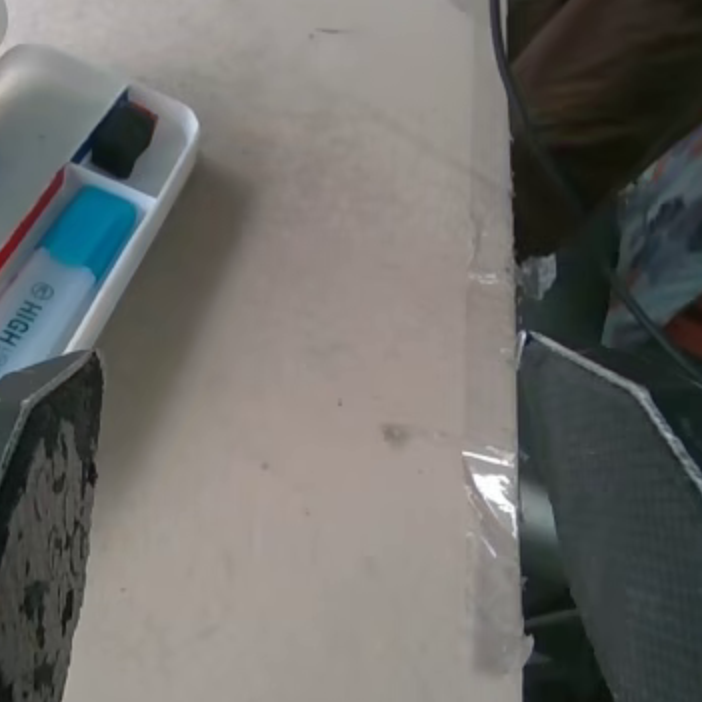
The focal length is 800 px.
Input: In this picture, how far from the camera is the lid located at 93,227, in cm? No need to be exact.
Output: Depth: 27 cm.
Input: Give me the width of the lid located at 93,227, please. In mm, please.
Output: Maybe 24 mm.
